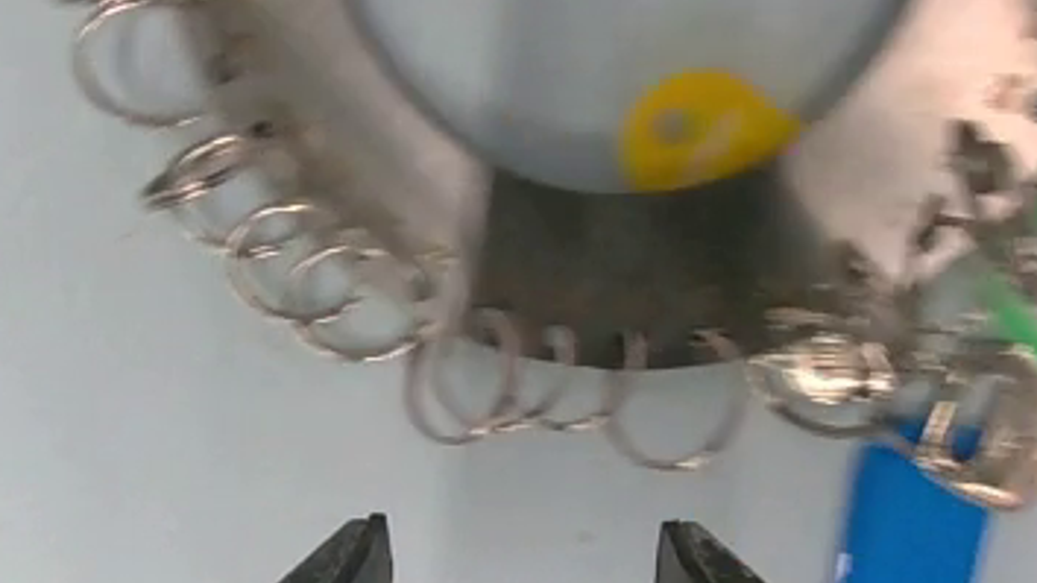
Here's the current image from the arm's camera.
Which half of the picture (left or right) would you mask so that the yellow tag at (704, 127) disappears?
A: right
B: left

A

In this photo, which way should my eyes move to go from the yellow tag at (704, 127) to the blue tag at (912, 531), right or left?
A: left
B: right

B

